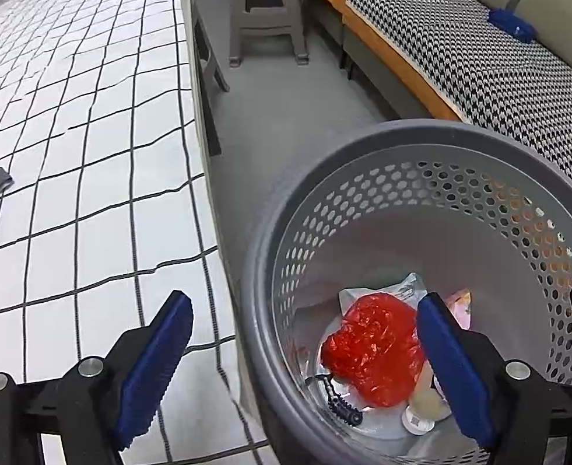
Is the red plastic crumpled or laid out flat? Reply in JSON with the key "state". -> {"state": "crumpled"}
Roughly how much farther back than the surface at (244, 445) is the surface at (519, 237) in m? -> about 0.154 meters
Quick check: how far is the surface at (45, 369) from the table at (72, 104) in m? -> about 0.221 meters
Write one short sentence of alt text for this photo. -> A gripper reaches over a grey container with some rubbish in it, beside a white surface with dark grid lines.
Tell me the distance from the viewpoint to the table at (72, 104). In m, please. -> about 0.257 meters
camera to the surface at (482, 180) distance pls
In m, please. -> about 0.273 meters
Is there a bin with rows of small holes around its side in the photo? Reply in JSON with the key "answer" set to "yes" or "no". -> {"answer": "yes"}
